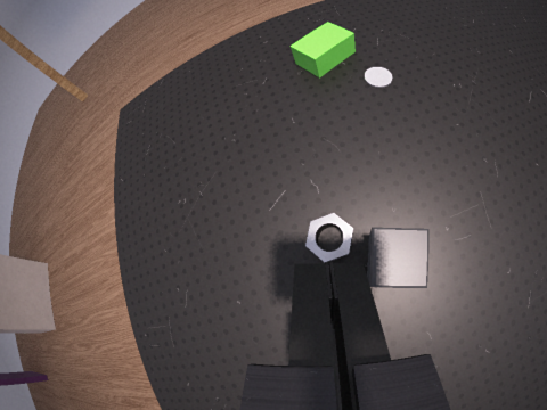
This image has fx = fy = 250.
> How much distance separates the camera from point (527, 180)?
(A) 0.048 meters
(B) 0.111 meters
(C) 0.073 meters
B
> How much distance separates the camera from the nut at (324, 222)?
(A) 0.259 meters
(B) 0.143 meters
B
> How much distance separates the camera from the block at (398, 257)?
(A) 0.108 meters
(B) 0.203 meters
A
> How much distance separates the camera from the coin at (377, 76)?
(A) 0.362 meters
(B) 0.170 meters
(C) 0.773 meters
B
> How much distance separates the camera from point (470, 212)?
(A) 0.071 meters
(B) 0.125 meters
B
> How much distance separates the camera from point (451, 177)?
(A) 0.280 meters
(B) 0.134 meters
B
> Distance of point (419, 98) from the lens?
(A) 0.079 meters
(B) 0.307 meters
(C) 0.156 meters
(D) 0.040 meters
C
